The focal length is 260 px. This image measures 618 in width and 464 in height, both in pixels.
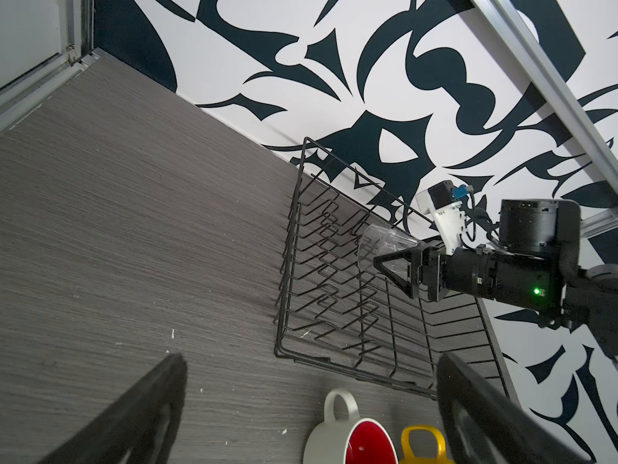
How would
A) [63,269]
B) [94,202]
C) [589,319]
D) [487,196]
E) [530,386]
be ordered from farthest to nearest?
[530,386], [487,196], [94,202], [63,269], [589,319]

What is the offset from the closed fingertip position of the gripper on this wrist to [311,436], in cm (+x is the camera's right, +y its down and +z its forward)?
(0.4, 19.2, 23.9)

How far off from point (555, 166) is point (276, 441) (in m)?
0.79

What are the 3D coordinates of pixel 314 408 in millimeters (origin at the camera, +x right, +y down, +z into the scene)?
(8, 227, 365)

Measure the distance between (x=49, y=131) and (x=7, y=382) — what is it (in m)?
0.27

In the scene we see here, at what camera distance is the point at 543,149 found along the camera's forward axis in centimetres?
57.3

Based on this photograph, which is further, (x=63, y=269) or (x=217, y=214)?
(x=217, y=214)

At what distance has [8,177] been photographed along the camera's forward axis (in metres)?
0.28

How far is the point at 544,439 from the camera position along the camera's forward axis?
6.0cm

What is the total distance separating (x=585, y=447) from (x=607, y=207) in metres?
0.56

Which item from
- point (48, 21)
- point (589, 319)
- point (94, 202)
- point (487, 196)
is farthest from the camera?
point (487, 196)

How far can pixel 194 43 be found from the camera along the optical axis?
44.0 cm

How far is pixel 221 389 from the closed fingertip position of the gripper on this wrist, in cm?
26.8

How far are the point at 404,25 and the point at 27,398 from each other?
24.69 inches

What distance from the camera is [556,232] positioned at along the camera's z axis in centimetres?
26.5

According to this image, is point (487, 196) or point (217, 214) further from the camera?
point (487, 196)

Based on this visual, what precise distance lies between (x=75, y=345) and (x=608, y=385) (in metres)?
1.03

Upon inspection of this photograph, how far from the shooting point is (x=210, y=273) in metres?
0.36

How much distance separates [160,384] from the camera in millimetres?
82

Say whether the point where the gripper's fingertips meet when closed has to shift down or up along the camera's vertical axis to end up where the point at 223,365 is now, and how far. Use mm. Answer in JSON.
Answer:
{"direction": "down", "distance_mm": 105}

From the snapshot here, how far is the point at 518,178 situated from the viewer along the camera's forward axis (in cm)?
63.6

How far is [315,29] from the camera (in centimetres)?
42.1

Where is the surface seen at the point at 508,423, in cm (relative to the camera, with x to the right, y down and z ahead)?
(4.8, 4.3, 6.4)

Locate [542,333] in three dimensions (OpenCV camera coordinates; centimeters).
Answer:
(66.8, 27.0, 75.0)

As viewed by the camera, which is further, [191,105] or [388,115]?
[388,115]

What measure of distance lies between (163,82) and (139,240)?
33.0cm

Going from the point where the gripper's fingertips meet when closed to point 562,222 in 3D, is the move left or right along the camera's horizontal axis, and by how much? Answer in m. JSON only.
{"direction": "right", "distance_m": 0.258}
